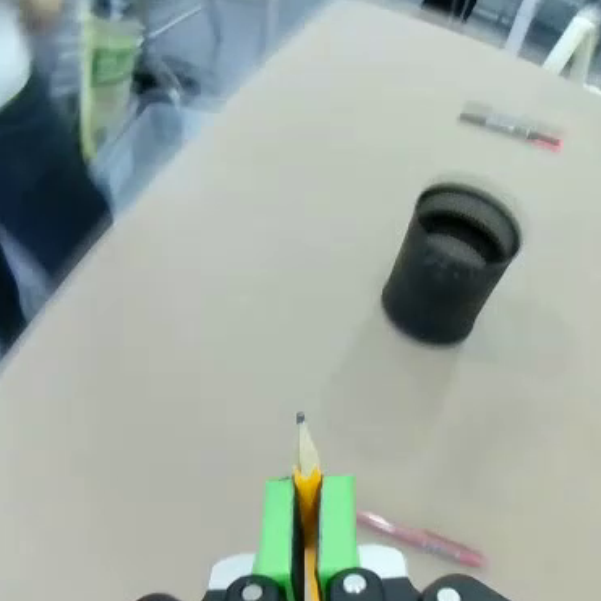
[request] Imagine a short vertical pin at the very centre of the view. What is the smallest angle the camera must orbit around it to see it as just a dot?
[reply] approximately 37 degrees
